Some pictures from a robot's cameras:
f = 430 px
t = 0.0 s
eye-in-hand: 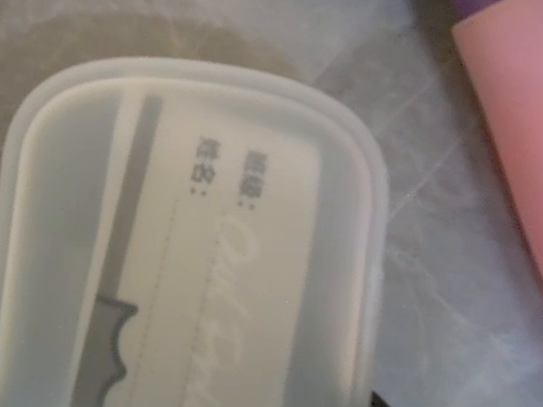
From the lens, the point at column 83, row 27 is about 3.3 inches away.
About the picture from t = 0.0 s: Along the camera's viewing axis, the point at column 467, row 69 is 4.2 inches out.
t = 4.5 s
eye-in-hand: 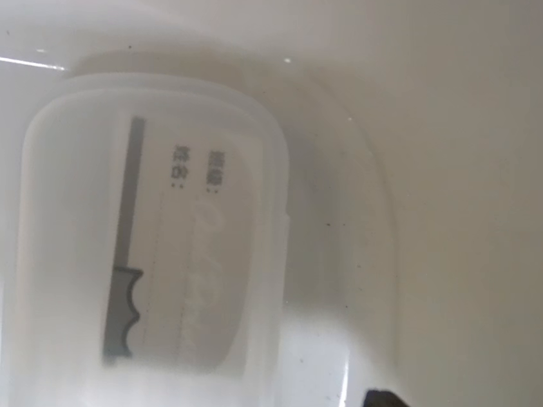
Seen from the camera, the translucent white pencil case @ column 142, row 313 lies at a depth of 4.6 inches.
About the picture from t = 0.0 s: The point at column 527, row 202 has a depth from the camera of 4.2 inches.
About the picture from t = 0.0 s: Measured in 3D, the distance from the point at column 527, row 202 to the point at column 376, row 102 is 1.3 inches.
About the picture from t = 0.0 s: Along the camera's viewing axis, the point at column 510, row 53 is 3.8 inches out.
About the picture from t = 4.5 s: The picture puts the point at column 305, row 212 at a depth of 5.5 inches.
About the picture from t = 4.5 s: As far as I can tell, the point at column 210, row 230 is 4.8 inches from the camera.
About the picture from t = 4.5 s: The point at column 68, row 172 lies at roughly 4.2 inches from the camera.
